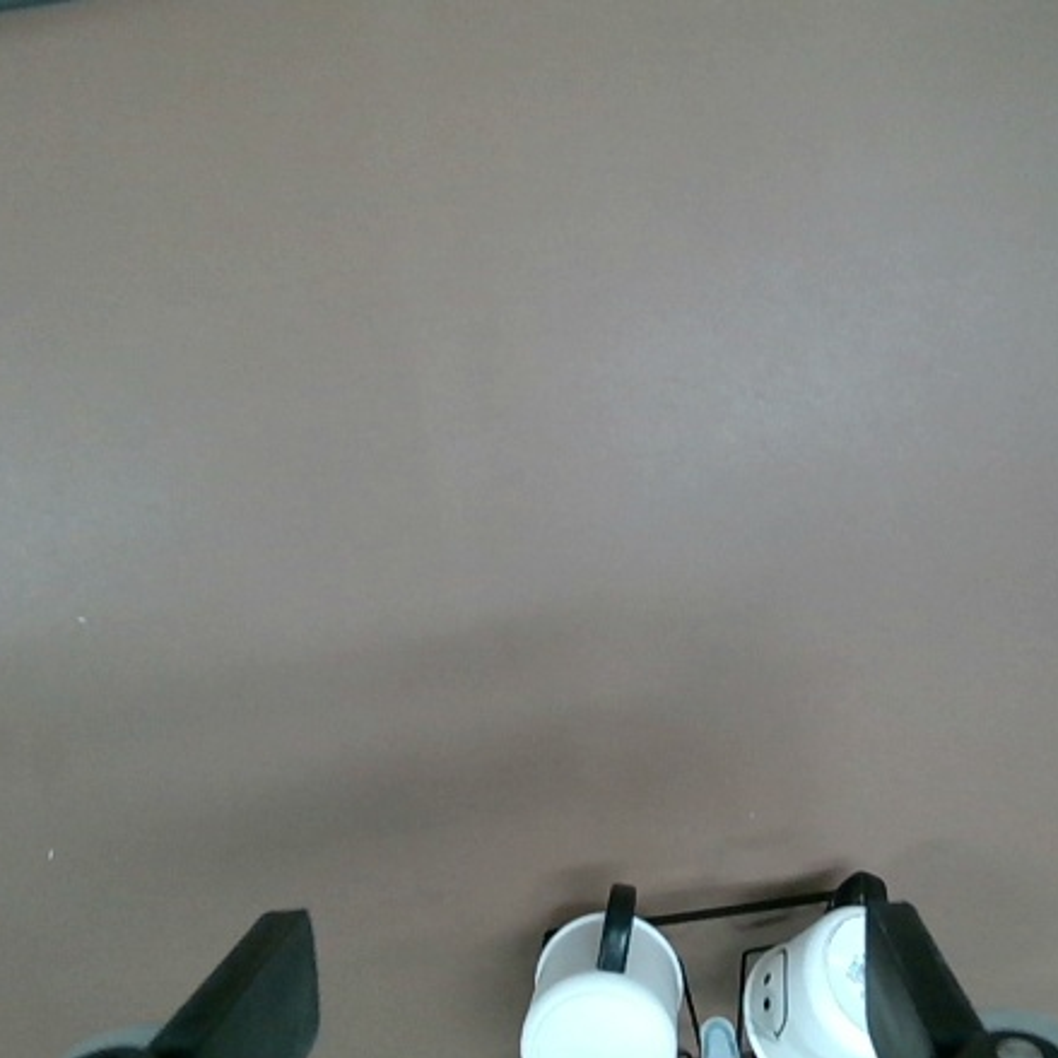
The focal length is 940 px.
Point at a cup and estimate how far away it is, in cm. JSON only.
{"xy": [596, 1042], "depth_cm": 50.5}
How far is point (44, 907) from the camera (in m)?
0.66
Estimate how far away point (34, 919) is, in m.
0.66
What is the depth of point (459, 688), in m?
0.64
